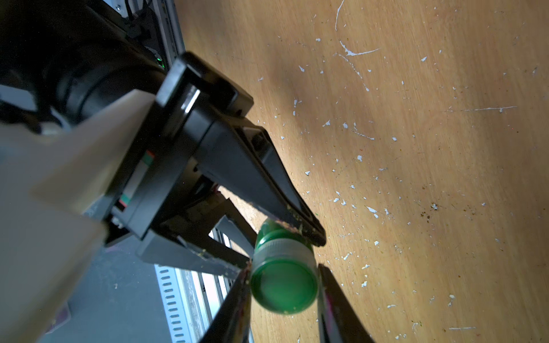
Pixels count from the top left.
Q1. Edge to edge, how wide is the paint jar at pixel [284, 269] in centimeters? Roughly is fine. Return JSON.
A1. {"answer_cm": 3}

